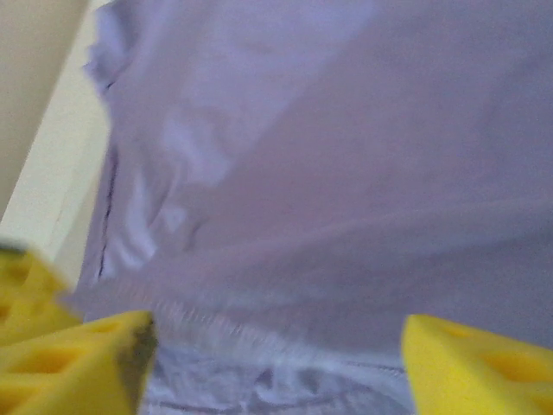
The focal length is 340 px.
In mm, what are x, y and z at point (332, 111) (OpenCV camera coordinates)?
(49, -83, 292)

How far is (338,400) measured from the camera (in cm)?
22.5

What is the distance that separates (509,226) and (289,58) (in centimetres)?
24.4

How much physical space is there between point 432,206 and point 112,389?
213 mm

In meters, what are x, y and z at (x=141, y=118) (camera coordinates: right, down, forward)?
(-0.178, -0.118, 0.450)

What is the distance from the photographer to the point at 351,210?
25.8 centimetres

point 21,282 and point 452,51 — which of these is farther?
point 452,51

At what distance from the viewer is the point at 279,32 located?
1.161 ft

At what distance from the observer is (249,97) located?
1.153ft

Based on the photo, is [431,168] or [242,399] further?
[242,399]

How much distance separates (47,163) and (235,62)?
1.304 feet

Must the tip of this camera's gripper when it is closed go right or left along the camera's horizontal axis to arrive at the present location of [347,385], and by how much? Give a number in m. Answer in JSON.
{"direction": "right", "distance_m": 0.047}

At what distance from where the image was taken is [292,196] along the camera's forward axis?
0.289m

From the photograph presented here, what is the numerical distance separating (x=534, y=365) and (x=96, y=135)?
1.833 feet

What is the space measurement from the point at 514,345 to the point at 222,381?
0.250 m

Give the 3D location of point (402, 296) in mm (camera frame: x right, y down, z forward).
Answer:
(84, 58, 222)

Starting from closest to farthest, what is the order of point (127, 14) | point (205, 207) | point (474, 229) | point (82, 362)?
point (82, 362) → point (474, 229) → point (205, 207) → point (127, 14)

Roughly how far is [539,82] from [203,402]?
33.8cm

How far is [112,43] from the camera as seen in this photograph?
0.560 m

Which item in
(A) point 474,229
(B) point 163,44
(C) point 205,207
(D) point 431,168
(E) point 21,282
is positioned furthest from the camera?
(B) point 163,44

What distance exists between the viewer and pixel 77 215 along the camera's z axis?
18.51 inches

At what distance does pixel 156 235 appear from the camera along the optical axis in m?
0.368

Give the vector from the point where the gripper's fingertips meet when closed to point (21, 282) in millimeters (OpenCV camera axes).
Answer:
(-112, -1, 52)

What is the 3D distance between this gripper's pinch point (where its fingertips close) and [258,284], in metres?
0.187

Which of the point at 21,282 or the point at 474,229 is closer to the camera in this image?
the point at 21,282

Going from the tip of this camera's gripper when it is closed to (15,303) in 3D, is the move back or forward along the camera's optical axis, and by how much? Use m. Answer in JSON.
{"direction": "forward", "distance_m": 0.045}

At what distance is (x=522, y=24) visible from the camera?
229mm
